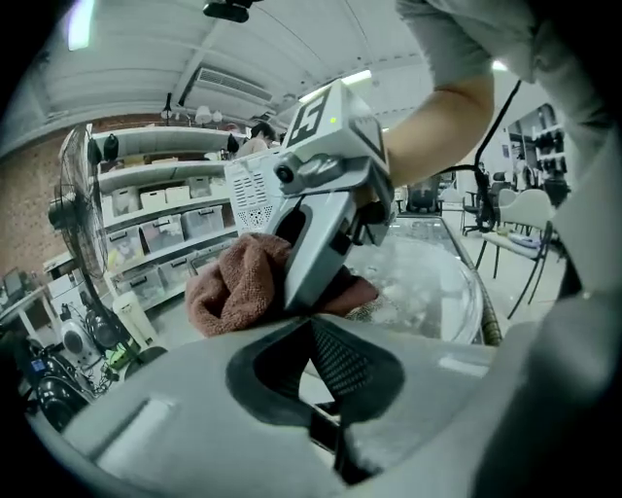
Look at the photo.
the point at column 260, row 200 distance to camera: 37.9 cm
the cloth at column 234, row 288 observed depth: 10.3 cm
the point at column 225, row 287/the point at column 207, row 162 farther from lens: the point at column 207, row 162
